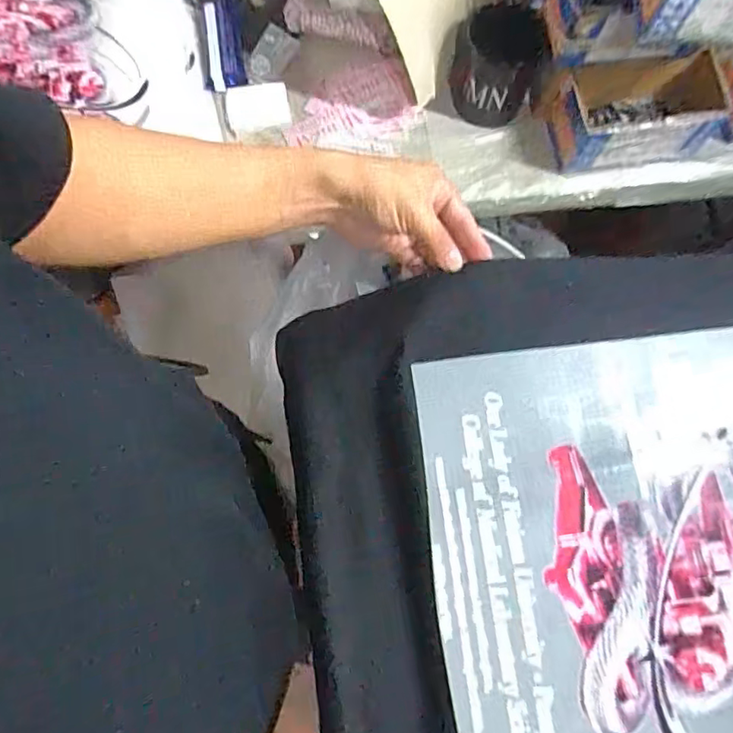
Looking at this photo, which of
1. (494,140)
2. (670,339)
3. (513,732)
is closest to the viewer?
(513,732)

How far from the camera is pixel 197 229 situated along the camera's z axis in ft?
1.295

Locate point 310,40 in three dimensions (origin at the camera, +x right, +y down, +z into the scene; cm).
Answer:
(-6.7, -38.7, 67.7)

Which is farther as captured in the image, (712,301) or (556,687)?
(712,301)

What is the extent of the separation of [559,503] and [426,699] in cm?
16.7

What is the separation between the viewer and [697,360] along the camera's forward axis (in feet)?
1.490

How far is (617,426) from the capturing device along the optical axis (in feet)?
1.444

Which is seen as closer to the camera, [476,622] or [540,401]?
[476,622]

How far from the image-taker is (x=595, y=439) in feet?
1.434

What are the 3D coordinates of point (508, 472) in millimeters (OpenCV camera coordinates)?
(106, 79, 430)

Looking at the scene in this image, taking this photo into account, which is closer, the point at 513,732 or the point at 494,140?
the point at 513,732

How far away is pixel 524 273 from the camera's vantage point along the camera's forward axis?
44.3 cm

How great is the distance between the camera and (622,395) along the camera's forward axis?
1.462ft

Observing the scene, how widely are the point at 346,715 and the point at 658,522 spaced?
0.266 meters

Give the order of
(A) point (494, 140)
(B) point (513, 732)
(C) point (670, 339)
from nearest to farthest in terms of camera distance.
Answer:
(B) point (513, 732) < (C) point (670, 339) < (A) point (494, 140)

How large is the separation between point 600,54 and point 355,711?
24.45 inches

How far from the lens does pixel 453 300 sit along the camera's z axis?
445 mm

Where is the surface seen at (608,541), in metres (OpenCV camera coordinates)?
(0.177, 0.128, 0.418)

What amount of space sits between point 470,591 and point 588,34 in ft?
1.644

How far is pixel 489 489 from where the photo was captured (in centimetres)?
42.6

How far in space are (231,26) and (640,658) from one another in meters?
0.750

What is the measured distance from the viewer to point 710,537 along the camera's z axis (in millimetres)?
420

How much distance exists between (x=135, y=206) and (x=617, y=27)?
18.62 inches
